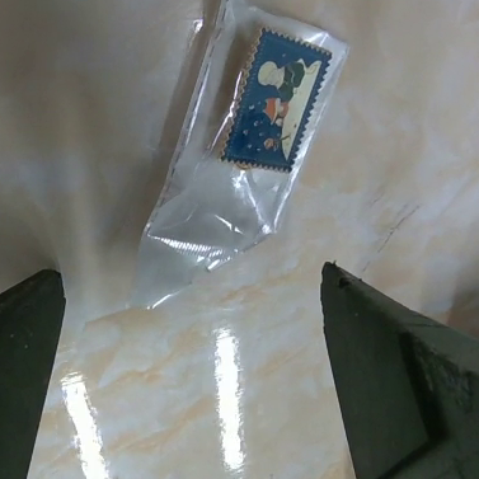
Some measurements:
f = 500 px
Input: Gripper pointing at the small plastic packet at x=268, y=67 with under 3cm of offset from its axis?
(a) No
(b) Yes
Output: a
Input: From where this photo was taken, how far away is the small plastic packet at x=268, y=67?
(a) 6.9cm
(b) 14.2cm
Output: b
